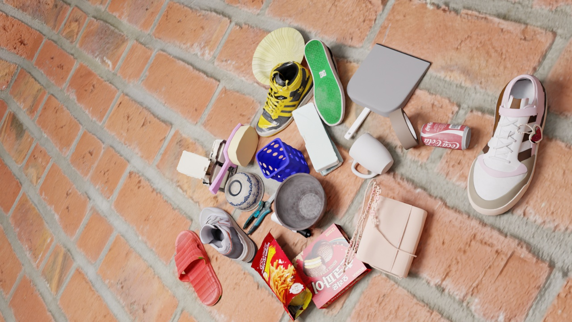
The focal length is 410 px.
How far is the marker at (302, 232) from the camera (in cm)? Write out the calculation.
Opposite edges: (271, 216), (311, 235)
Real size across the line of sight ≈ 11.6 cm
Size in the image = √((311 − 271)² + (235 − 216)²) = 44 px
Distance = focal length × real size / size in the image = 410 × 11.6 / 44 = 108.1 cm
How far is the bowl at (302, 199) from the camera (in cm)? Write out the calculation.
Opposite edges: (298, 173), (298, 231)
Real size across the line of sight ≈ 14.8 cm
Size in the image = 231 − 173 = 58 px
Distance = focal length × real size / size in the image = 410 × 14.8 / 58 = 104.6 cm
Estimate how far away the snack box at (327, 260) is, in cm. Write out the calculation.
Opposite edges: (316, 307), (367, 265)
Real size across the line of sight ≈ 15.8 cm
Size in the image = √((367 − 316)² + (307 − 265)²) = 66 px
Distance = focal length × real size / size in the image = 410 × 15.8 / 66 = 98.2 cm
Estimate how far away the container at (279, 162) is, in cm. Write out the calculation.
Opposite edges: (271, 141), (288, 176)
Real size across the line of sight ≈ 10.4 cm
Size in the image = √((288 − 271)² + (176 − 141)²) = 39 px
Distance = focal length × real size / size in the image = 410 × 10.4 / 39 = 109.3 cm
